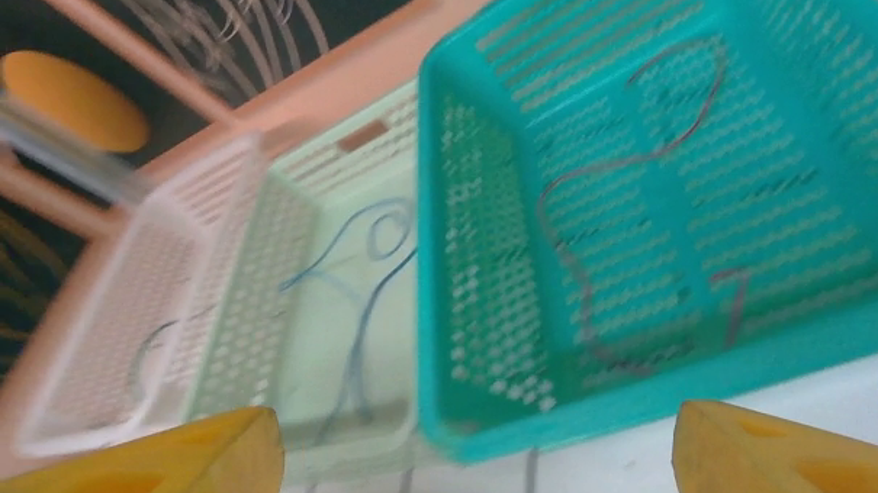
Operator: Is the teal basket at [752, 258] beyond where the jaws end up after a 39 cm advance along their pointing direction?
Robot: no
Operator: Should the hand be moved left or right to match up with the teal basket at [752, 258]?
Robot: right
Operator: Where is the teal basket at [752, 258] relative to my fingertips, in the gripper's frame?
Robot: right by 16.2 cm, down by 9.2 cm, forward by 21.5 cm
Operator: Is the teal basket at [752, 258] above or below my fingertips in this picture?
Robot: above
